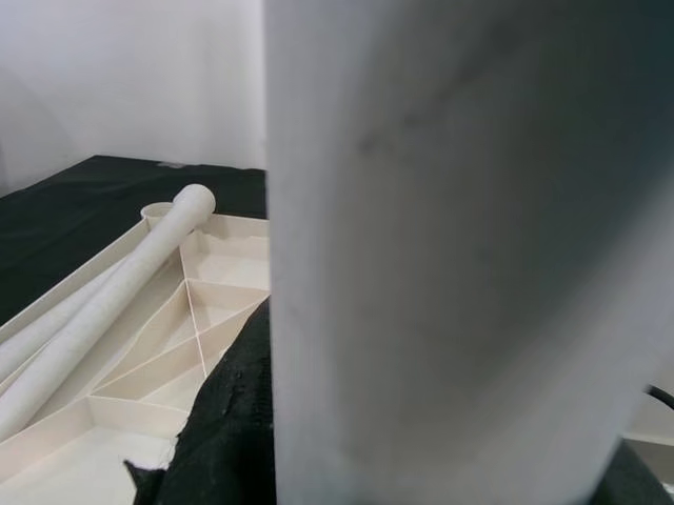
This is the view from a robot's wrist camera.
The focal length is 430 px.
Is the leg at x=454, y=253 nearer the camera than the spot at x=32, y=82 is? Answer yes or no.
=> Yes.
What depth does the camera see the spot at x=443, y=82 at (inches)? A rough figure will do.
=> 2 inches.
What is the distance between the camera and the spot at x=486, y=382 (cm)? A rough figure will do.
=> 5 centimeters.
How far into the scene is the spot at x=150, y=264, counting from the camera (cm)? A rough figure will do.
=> 42 centimeters.
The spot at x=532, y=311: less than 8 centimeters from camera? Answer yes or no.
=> Yes.
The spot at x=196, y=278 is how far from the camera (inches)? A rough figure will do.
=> 17 inches.
